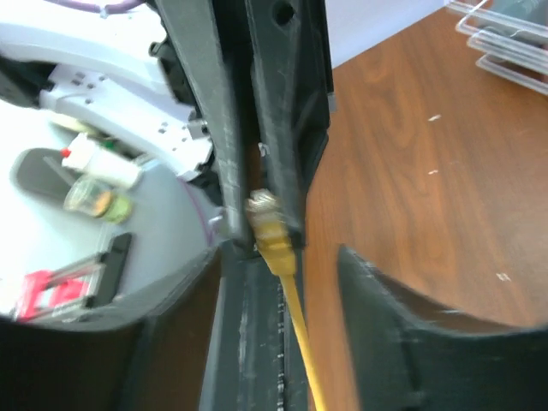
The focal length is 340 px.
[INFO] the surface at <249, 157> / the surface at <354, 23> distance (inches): 23
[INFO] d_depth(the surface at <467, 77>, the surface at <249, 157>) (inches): 13
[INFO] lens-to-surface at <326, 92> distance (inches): 6
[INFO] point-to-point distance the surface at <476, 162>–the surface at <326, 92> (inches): 13
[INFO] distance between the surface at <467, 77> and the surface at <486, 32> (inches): 3
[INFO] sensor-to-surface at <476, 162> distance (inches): 16
